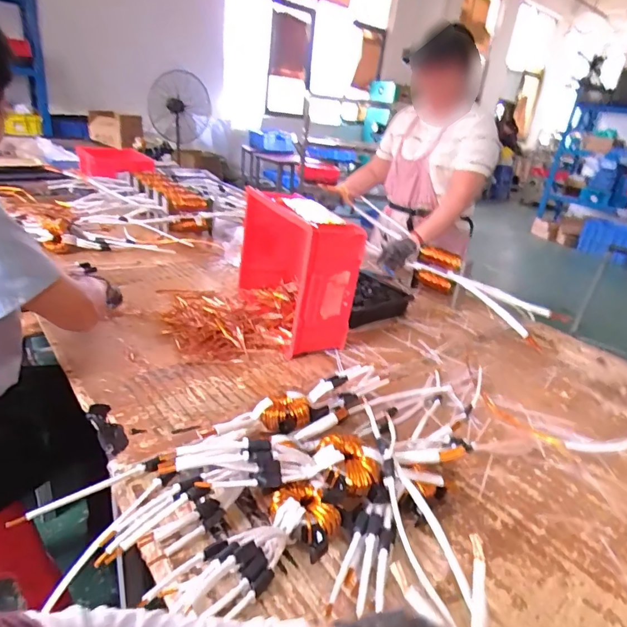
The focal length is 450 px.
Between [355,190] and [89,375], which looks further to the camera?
[355,190]

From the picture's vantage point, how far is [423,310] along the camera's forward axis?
1.372 m

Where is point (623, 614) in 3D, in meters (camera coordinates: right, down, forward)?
(0.384, 0.373, 0.549)

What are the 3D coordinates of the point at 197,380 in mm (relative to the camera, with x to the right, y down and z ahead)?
(-226, 132, 878)

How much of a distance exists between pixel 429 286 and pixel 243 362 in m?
0.749

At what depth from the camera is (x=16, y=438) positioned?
829 mm

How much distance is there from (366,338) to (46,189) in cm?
155.5

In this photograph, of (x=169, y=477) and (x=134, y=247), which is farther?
(x=134, y=247)

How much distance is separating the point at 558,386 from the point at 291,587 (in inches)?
30.81

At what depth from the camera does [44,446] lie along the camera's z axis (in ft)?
2.817

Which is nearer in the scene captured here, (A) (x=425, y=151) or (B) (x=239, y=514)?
(B) (x=239, y=514)

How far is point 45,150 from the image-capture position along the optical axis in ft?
7.793

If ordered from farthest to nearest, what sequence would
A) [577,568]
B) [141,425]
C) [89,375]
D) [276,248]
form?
[276,248]
[89,375]
[141,425]
[577,568]

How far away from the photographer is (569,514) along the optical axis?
0.688m

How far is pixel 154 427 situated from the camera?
74.8 centimetres

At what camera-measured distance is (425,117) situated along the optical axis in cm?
164.1

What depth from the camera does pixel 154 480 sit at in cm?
62.7

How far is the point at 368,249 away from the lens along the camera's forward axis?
1554 millimetres

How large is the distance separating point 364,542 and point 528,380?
65.2cm

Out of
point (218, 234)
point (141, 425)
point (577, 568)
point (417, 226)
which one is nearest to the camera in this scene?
point (577, 568)

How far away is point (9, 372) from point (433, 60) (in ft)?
4.648

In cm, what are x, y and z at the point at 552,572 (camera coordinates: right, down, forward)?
(31.8, 34.5, 59.0)

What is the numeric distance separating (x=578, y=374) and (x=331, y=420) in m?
0.690
